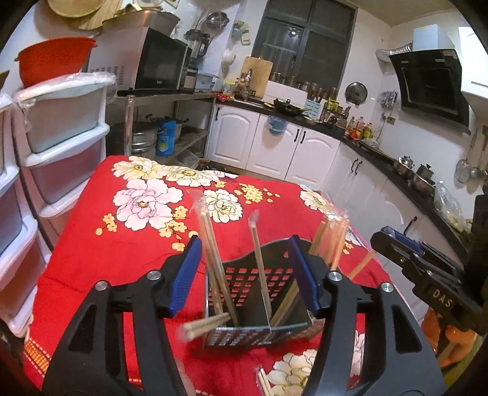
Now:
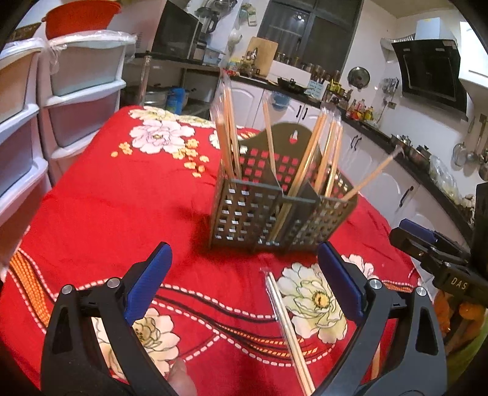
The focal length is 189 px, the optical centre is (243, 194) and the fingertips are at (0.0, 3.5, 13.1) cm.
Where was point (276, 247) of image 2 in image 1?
[268, 344]
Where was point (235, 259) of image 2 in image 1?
[228, 359]
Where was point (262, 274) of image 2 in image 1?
[253, 372]
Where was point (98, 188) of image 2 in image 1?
[86, 278]
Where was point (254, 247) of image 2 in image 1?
[246, 347]
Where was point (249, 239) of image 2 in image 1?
[240, 344]
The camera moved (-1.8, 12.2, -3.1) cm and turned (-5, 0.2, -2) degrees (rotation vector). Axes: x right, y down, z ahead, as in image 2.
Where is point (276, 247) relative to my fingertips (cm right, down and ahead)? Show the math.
In image 1: (268, 344)
Lens distortion: too large to triangulate
Depth ≈ 25.1 cm
Right of the camera ≈ 4.6 cm
Down from the camera ≈ 7.3 cm
From the fingertips = (right, down, depth) − fingertips = (4.6, 7.3, 25.1) − (0.0, 3.5, 13.1) = (4.6, 3.8, 12.0) cm
Between the fingers? no
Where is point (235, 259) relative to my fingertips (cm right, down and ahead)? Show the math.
In image 1: (228, 359)
Lens distortion: too large to triangulate
Depth ≈ 22.8 cm
Right of the camera ≈ -1.1 cm
Down from the camera ≈ 8.3 cm
From the fingertips = (right, down, depth) − fingertips = (-1.1, 8.3, 22.8) − (0.0, 3.5, 13.1) = (-1.1, 4.8, 9.7) cm
Between the fingers? no
